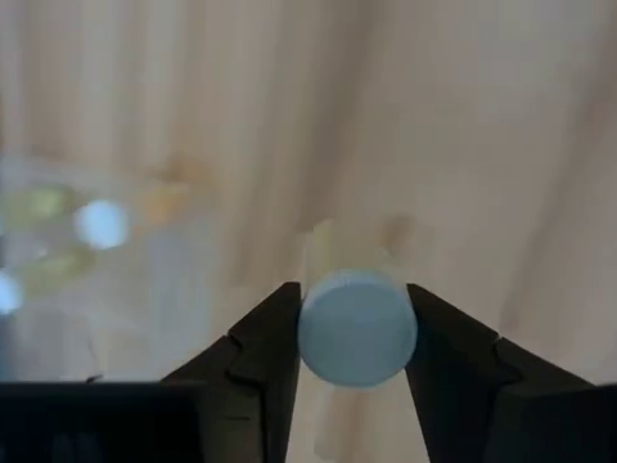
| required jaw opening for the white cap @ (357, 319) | 2.4 cm |
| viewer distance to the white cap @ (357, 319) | 8.5 cm |
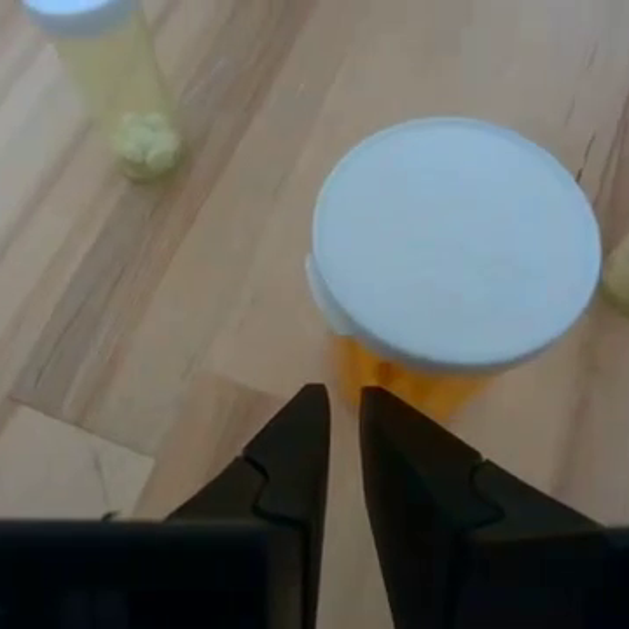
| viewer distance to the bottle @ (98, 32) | 12.5 cm |
